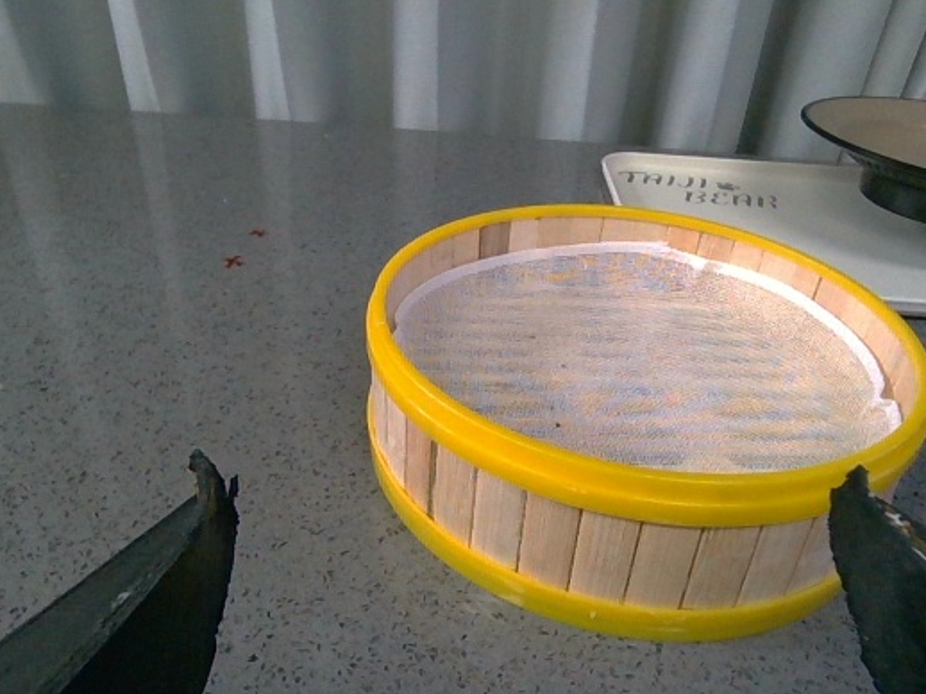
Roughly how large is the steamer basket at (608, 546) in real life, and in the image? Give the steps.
True span ≈ 17.7 cm
Opposite edges: (372, 379), (907, 468)
Span in the image = √((907 − 372)² + (468 − 379)²) = 542 px
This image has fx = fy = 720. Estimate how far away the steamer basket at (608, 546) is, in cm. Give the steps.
Distance from the camera = focal length × true span / span in the image = 720 × 17.7 / 542 = 23.5 cm
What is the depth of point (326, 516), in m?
0.27
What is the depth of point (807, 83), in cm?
69.6
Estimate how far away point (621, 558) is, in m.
0.22
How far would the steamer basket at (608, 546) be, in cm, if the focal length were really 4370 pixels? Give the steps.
Distance from the camera = focal length × true span / span in the image = 4370 × 17.7 / 542 = 142.7 cm
